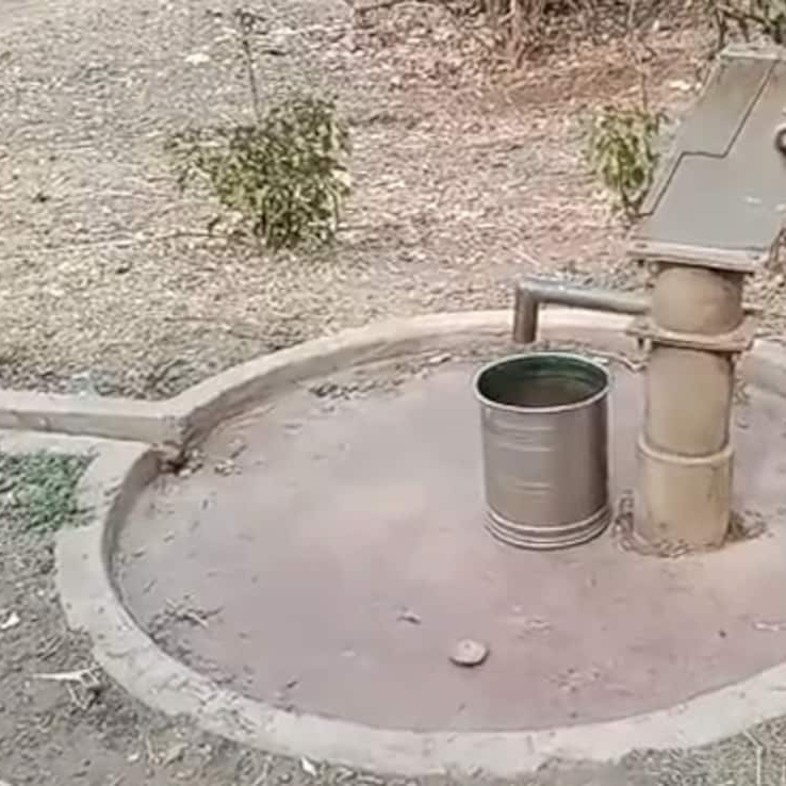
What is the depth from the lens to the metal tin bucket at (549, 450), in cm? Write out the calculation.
Opposite edges: (540, 352), (540, 549)
Physical span across the line of sight ≈ 36.9 cm
Span in the image = 549 - 352 = 197 px
Focal length ≈ 1600 px
Depth = focal length * physical span / span in the image = 1600 * 36.9 / 197 = 299.7 cm
